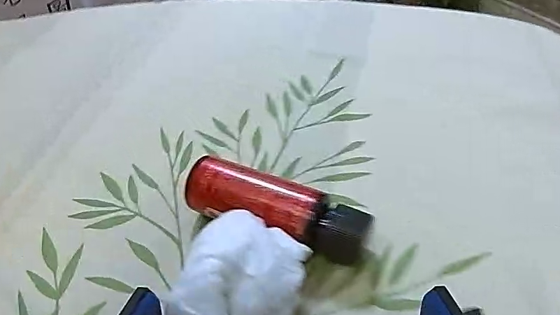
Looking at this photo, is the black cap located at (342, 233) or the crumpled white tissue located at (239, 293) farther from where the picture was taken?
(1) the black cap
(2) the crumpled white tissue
(1)
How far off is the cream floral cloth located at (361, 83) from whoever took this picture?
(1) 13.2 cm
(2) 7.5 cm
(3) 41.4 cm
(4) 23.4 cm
(4)
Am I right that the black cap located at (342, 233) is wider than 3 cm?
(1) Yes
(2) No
(2)
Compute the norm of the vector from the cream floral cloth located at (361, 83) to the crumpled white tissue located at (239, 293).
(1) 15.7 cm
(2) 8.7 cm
(1)
